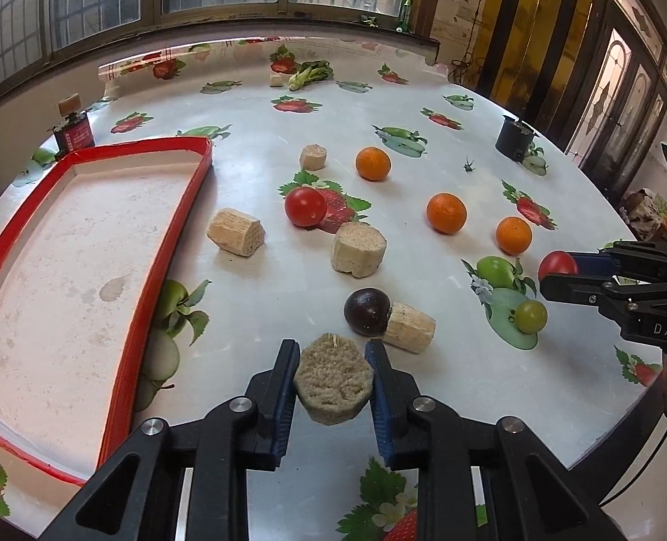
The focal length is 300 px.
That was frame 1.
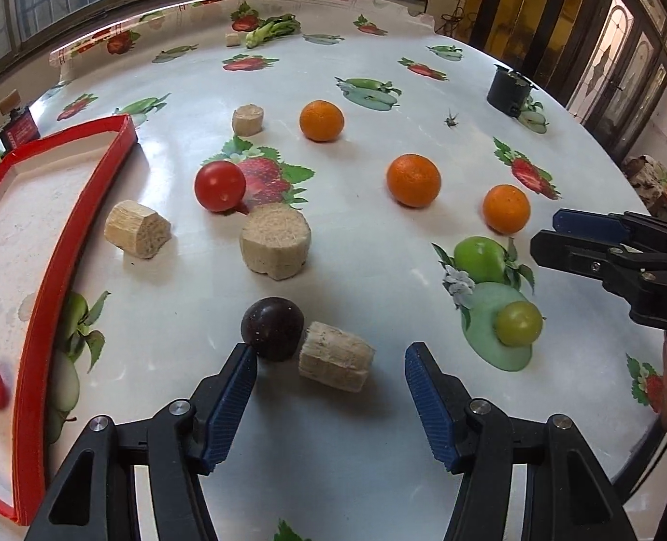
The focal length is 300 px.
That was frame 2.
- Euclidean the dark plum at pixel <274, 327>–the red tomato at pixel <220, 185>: 8.9 centimeters
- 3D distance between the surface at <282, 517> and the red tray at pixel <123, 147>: 25.8 centimeters
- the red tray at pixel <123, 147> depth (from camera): 17.5 centimeters
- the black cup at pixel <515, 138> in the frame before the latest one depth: 38.8 centimeters
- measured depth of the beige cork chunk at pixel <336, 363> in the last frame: 10.9 centimeters
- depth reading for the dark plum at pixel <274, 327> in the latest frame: 11.7 centimeters
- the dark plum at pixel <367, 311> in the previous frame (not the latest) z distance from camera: 16.5 centimeters
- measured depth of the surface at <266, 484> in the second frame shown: 9.8 centimeters
